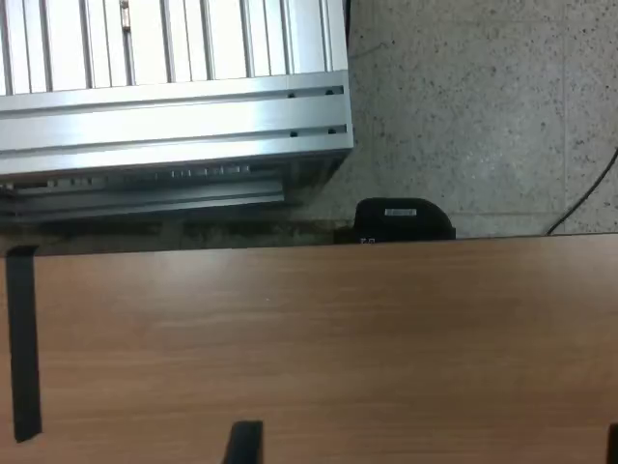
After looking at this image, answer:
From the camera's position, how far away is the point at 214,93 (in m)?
0.44

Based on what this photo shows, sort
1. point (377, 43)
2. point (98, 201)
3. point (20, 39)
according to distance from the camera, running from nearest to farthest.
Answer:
point (20, 39), point (98, 201), point (377, 43)

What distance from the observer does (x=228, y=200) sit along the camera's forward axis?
3.512 feet

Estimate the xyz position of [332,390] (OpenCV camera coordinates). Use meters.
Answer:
(0.021, 0.136, 0.514)

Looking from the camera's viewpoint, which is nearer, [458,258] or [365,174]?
[458,258]

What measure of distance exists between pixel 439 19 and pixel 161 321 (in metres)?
0.97

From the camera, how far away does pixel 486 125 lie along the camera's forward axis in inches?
48.56

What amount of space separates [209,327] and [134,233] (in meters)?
0.76

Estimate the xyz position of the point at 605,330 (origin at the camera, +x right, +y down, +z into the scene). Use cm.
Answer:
(26.0, 8.4, 52.2)

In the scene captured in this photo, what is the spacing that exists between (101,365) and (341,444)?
0.22 metres

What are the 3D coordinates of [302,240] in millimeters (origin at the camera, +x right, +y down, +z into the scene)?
(-12, 13, 1230)

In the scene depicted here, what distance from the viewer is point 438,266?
51.6cm

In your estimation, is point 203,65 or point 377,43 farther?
point 377,43

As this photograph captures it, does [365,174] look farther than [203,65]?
Yes

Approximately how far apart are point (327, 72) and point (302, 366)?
248 mm

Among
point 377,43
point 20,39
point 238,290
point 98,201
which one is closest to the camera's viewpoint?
point 20,39

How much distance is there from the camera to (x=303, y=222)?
122.8 cm

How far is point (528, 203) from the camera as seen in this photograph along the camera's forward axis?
4.079 feet

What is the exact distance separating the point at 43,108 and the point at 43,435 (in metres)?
0.27

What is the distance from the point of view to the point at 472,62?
48.47 inches

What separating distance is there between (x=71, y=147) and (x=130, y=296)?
0.445 feet

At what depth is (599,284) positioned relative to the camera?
0.52m

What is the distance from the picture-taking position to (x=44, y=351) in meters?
0.51
